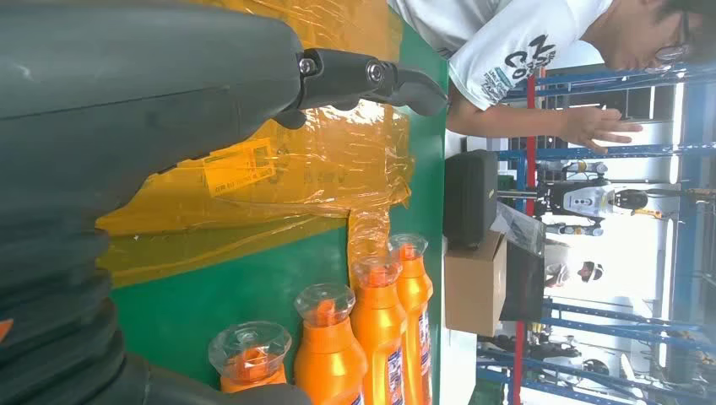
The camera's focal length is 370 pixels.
sensor-to-pixel (170,361) distance (centimeters): 26
viewer distance to pixel (306,32) (centimeters): 37
direct distance pixel (306,32)–pixel (170,361) (centimeters): 32
